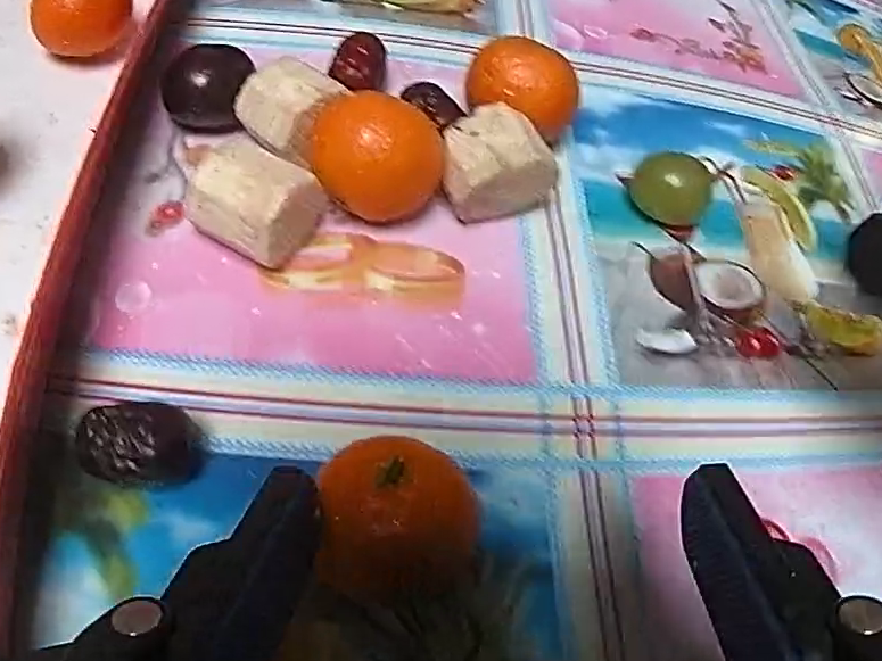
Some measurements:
Input: An instruction says 'move ___ from the green fruit seen at column 673, row 186 to reach the dark round plum seen at column 206, row 89' in the camera's view. Which word would make it wrong, left or right?
Output: right
Input: If you kept only the pixel columns with index above width / 2, would the part of the red tray seen at column 102, row 140 still be visible?
Output: no
Input: Sweeping your gaze from the left side of the picture, which of the tangerine seen at column 397, row 515 or the green fruit seen at column 673, row 186 would you notice earlier?
Output: the tangerine
Input: Moving straight at a fixed speed, which of the dark wrinkled date seen at column 137, row 443 or the dark round plum seen at column 206, row 89 would take the camera fewer seconds to touch?
Output: the dark wrinkled date
Input: If I nudge the dark wrinkled date seen at column 137, row 443 away from the tangerine seen at column 397, row 515, which way does it travel in the photo, left or right?
Output: left
